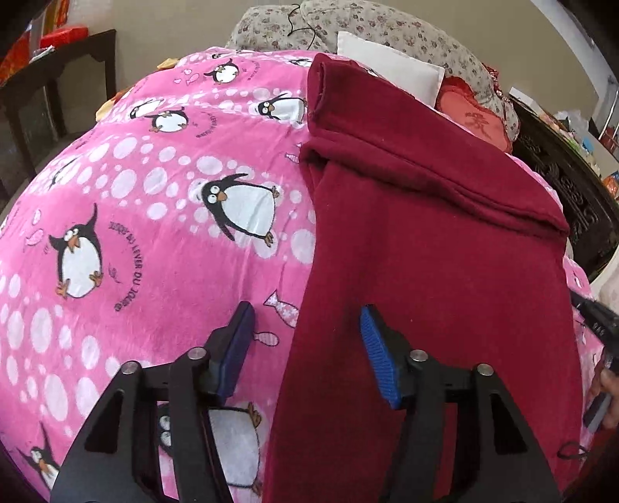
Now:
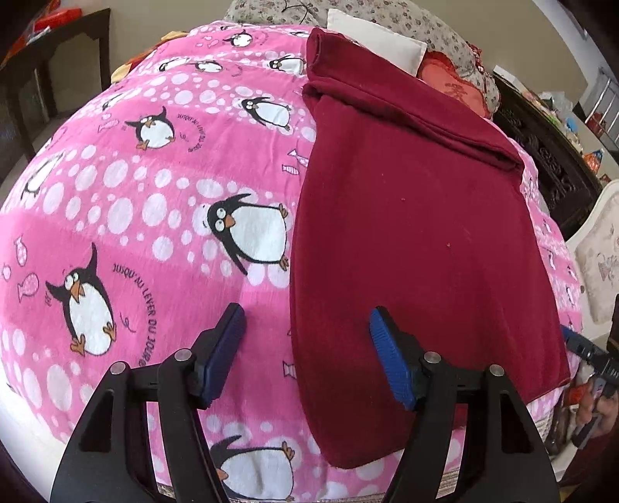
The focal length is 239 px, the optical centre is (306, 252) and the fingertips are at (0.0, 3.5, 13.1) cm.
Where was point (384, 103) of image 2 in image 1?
[415, 170]
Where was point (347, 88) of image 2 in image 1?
[362, 148]
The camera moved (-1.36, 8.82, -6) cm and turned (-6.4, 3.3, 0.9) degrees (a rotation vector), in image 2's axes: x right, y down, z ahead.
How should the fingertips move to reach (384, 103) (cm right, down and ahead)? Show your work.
Match in image 1: (415, 170)
Lens distortion: too large to triangulate
Depth ~ 23.4 cm
Right of the camera ~ 9.3 cm
Down from the camera ~ -17.8 cm
Offset = (right, down, depth) - fingertips = (9.3, -17.8, 23.4) - (0.0, 3.5, 13.1) = (9.3, -21.3, 10.3) cm
Would closing now pinch that exact spot? no
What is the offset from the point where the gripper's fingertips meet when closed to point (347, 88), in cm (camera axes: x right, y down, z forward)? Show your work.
Match in image 1: (362, 148)
Lens distortion: too large to triangulate
Depth ~ 22.7 cm
Right of the camera ~ 4.8 cm
Down from the camera ~ -19.2 cm
Offset = (right, down, depth) - fingertips = (4.8, -19.2, 22.7) - (0.0, 3.5, 13.1) = (4.8, -22.7, 9.6) cm
Would closing now pinch that exact spot? no
